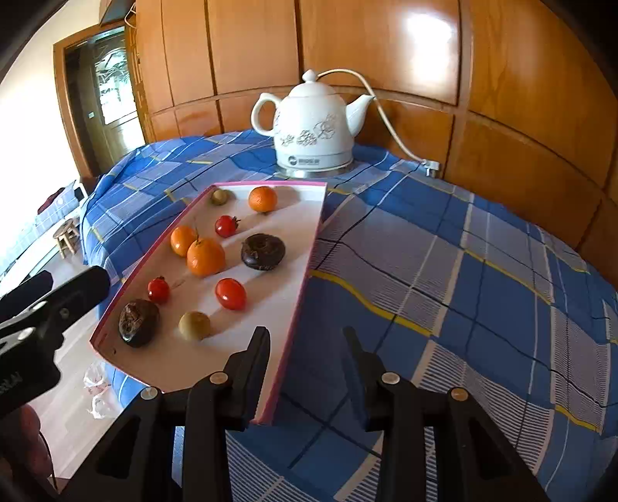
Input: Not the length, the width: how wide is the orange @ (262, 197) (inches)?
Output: 1.5in
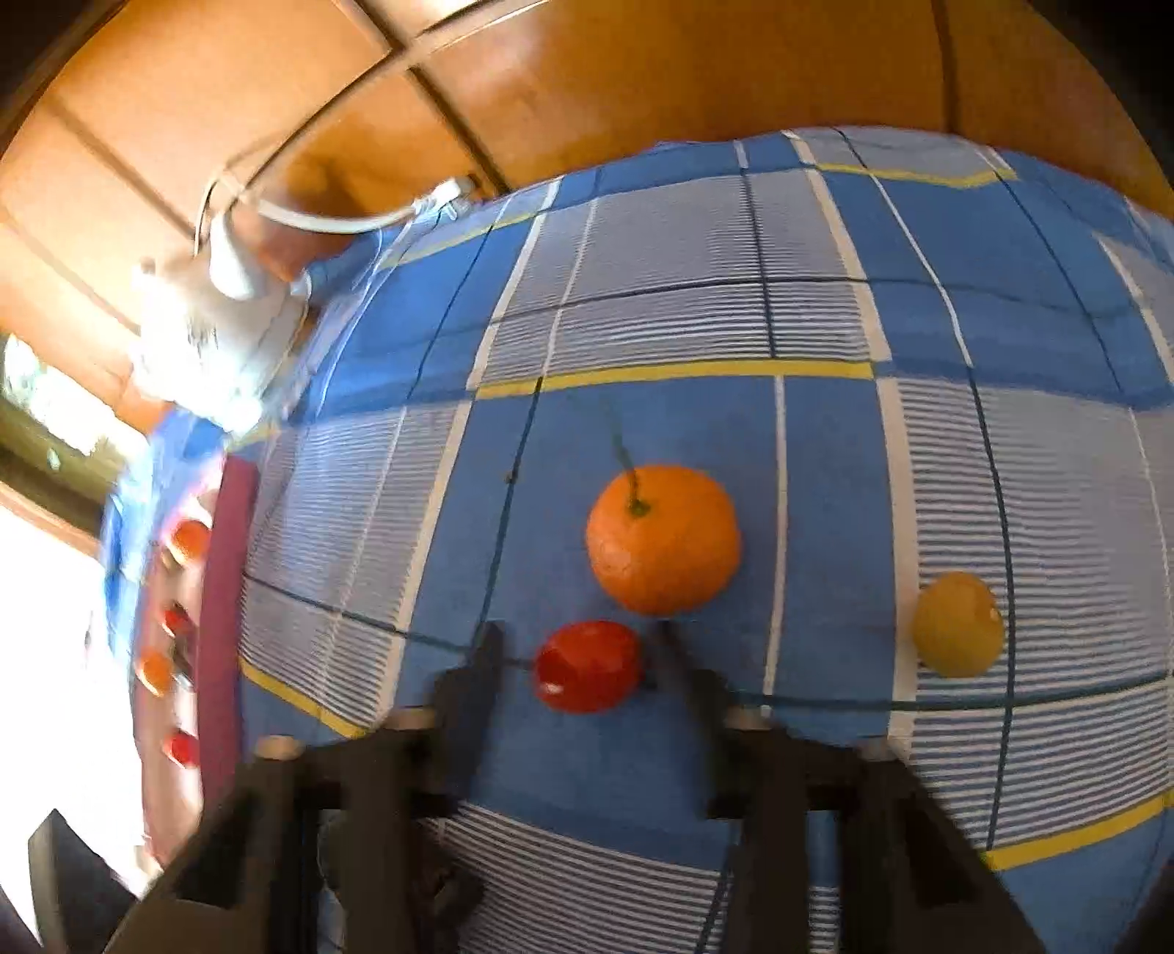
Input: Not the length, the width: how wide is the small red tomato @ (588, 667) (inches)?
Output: 1.1in
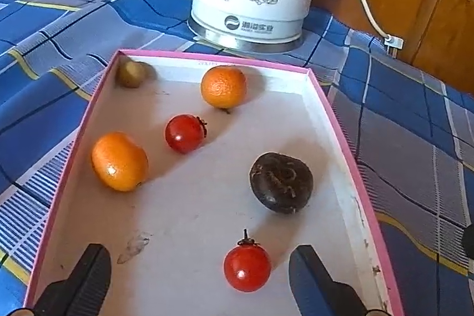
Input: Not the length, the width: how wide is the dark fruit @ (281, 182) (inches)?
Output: 1.7in
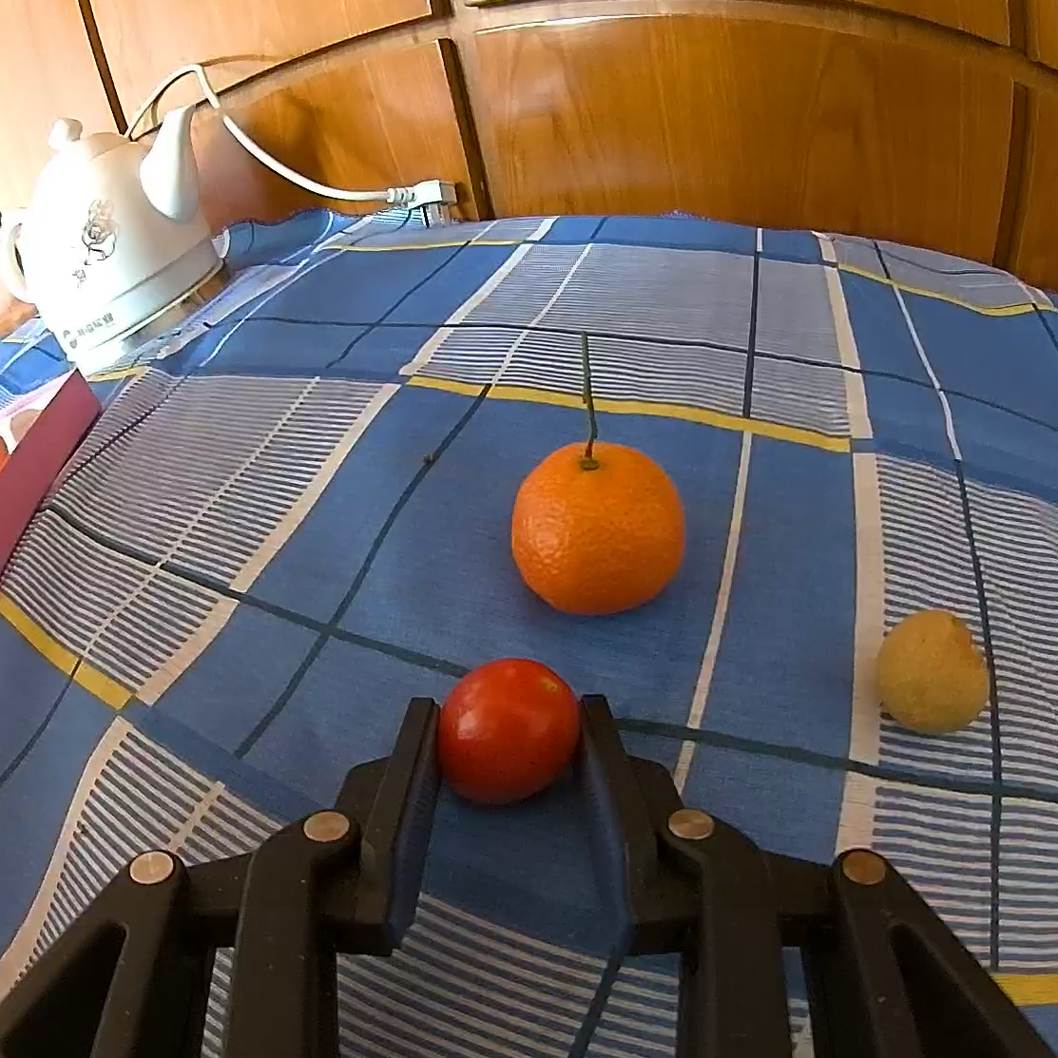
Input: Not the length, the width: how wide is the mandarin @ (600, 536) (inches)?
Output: 1.6in
